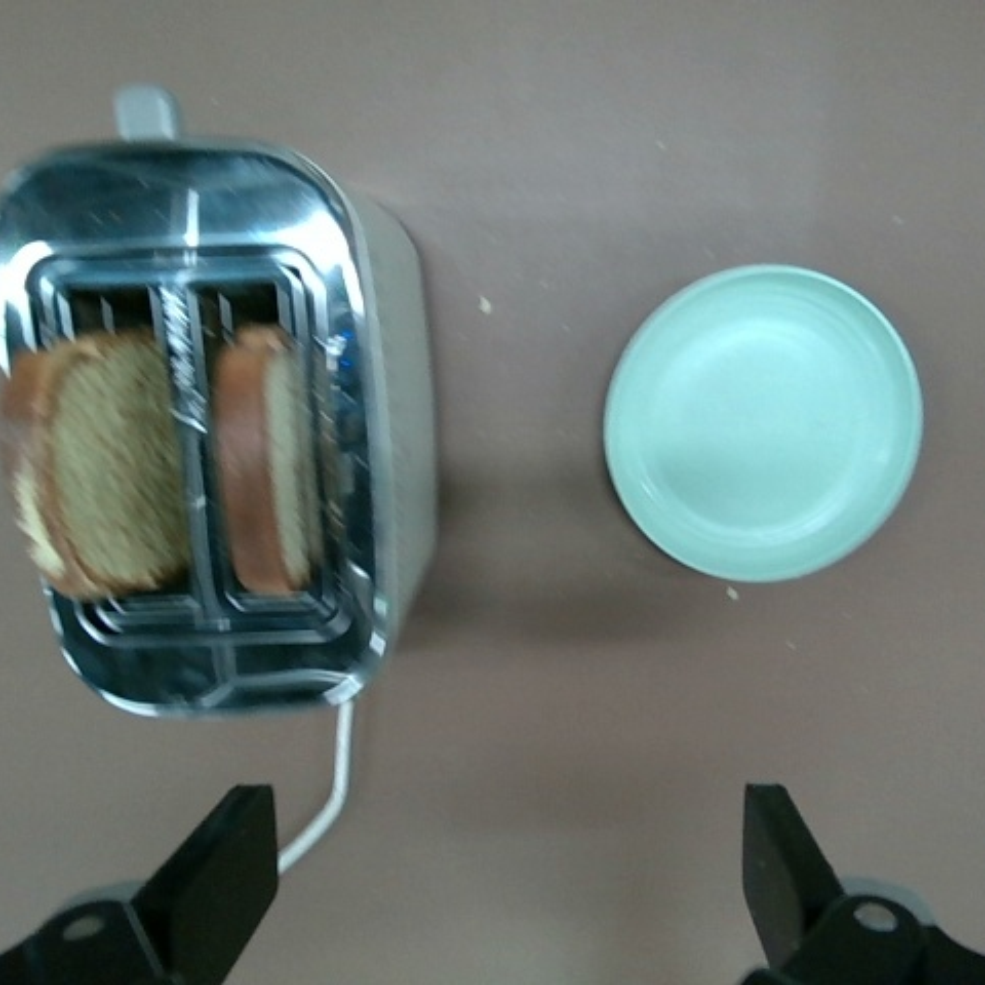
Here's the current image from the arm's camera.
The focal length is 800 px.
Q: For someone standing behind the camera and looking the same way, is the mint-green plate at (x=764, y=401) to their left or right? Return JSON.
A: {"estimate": "right"}
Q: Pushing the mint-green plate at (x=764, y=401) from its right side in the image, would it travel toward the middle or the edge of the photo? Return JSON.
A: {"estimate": "the middle"}
